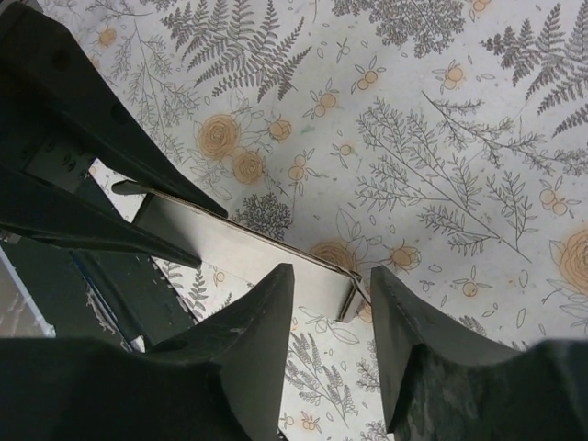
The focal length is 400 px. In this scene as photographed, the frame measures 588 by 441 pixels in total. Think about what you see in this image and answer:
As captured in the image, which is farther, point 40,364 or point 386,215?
point 386,215

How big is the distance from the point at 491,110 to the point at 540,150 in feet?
0.138

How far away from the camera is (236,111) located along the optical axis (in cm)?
33.9

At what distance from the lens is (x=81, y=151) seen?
21.7 cm

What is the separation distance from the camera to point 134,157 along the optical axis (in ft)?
0.622

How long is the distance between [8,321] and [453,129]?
0.437m

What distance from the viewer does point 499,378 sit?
0.130ft

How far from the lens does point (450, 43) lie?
0.275 meters

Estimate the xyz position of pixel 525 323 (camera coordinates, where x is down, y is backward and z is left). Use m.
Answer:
(0.065, -0.234, -0.145)

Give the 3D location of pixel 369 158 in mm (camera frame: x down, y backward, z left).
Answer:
(-45, -288, -56)

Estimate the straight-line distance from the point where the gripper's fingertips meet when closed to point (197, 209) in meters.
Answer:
0.097

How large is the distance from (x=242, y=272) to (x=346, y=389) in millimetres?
126

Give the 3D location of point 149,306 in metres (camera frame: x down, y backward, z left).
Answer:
(0.073, -0.347, 0.121)

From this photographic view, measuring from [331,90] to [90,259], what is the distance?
0.261m

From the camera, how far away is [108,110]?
177 mm

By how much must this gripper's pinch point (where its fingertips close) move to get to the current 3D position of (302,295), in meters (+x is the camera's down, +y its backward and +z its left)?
(0.018, -0.055, 0.009)

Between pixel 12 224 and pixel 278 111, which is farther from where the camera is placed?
pixel 278 111

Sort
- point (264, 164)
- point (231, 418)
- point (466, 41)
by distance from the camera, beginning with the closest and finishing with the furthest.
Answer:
1. point (231, 418)
2. point (466, 41)
3. point (264, 164)

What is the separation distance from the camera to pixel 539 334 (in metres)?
0.230

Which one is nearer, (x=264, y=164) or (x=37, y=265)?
(x=264, y=164)

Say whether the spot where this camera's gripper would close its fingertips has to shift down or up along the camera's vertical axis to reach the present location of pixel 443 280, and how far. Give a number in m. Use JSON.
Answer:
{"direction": "down", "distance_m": 0.020}

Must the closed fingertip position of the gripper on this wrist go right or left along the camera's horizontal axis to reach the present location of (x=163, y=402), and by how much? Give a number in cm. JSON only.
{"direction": "left", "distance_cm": 2.9}

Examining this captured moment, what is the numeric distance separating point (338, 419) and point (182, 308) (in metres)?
0.152

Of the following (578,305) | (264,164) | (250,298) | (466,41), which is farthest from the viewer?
(264,164)

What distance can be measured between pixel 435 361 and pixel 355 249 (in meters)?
0.227

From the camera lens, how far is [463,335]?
0.255 feet

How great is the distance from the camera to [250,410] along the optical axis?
0.076 metres
